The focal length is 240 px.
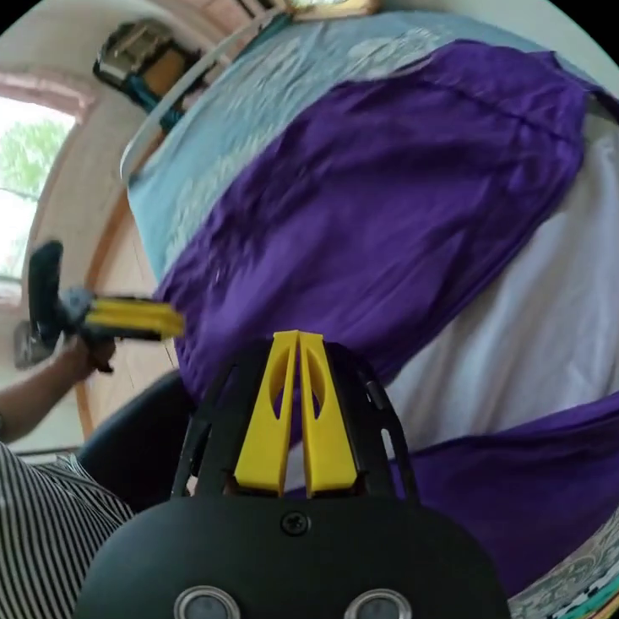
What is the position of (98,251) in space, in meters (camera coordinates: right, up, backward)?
(-2.729, 0.867, -2.321)

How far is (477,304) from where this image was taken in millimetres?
174

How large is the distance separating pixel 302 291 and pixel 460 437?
8.10 inches

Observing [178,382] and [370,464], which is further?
[178,382]

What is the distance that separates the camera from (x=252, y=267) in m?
0.29

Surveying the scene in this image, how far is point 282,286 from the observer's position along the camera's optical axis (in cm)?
26.3

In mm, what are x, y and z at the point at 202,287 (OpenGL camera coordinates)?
(-157, 35, -328)

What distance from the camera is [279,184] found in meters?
0.28

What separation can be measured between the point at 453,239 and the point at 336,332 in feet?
0.46

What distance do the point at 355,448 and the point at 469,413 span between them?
0.16 m

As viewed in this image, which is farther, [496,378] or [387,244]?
[387,244]

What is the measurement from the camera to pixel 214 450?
0.192 feet

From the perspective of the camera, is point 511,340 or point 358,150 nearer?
point 511,340

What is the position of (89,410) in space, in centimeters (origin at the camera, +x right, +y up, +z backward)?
(-305.0, -129.3, -219.0)

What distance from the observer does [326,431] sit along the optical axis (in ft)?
0.23

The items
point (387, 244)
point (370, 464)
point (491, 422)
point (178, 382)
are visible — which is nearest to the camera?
point (370, 464)

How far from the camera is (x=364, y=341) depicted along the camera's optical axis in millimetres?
202

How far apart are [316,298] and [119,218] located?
340.1 cm

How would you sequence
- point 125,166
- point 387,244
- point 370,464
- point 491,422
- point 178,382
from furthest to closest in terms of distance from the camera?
point 125,166
point 178,382
point 387,244
point 491,422
point 370,464

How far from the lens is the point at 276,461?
5.8 cm

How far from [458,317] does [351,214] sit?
14.6 centimetres

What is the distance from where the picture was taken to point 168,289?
1.173 feet

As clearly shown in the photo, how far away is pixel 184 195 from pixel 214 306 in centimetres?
30.7
